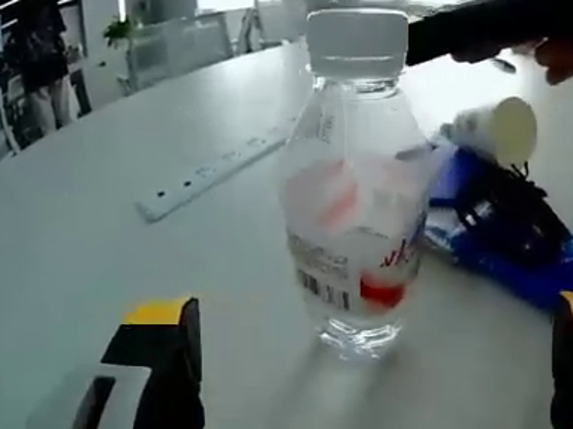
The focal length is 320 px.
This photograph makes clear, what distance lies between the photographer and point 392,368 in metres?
0.164

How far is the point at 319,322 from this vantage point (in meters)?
0.154

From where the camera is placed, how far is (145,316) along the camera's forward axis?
0.094 meters

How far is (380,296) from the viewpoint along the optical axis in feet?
0.384

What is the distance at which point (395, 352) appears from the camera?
172 millimetres

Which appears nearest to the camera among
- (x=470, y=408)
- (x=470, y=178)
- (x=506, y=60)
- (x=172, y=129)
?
(x=470, y=408)

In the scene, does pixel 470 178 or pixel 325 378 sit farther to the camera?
pixel 470 178

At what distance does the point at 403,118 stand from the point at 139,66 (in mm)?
2236

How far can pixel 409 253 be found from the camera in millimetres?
110

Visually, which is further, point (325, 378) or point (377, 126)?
point (325, 378)

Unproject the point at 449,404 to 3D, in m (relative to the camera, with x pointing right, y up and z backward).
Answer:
(0.080, -0.110, -0.137)

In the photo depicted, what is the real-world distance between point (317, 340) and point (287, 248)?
3.39 inches

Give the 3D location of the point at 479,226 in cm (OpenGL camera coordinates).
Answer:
(14.3, -1.3, -20.8)

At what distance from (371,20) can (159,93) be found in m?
0.764

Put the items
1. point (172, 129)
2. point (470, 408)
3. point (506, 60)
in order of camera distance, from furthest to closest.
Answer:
point (506, 60) → point (172, 129) → point (470, 408)

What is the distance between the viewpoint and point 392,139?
91mm

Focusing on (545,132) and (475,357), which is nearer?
(475,357)

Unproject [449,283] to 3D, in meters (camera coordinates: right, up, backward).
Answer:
(0.112, -0.052, -0.201)

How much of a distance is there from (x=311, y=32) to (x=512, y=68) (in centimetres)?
91.7

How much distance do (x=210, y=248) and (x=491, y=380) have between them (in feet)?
0.754

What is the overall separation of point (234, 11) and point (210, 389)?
3.937 metres

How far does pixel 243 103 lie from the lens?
55.6 cm

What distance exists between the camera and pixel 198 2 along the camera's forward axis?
11.810 feet
